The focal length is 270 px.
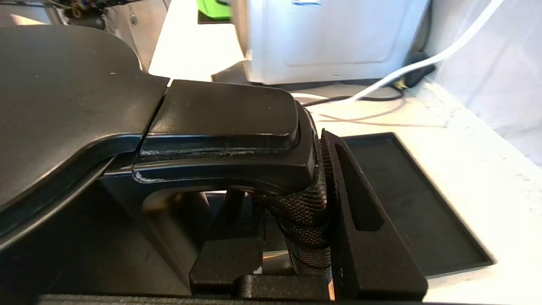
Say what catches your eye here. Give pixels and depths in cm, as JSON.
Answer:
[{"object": "black tray", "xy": [419, 211], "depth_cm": 37.9}]

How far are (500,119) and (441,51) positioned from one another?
0.188 meters

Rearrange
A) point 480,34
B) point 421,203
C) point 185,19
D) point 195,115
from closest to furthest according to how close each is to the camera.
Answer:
point 195,115
point 421,203
point 480,34
point 185,19

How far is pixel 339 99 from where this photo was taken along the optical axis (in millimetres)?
577

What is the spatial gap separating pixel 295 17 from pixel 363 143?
10.07 inches

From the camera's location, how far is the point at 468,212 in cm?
38.7

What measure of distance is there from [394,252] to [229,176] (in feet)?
0.166

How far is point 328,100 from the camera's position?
574 mm

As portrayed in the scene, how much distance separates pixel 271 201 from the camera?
0.297 ft

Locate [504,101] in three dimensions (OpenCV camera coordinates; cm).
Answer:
(37.2, -8.5, 42.5)

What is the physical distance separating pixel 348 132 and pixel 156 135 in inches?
17.96

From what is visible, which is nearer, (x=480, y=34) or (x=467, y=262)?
(x=467, y=262)

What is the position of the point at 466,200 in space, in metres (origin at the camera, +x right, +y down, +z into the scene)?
(0.294, 0.068, 0.403)

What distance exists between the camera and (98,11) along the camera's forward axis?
1173 mm

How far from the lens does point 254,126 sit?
0.086 metres

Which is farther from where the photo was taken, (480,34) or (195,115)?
(480,34)

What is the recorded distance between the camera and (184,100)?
0.303 ft

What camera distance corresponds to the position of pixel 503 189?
0.418 meters
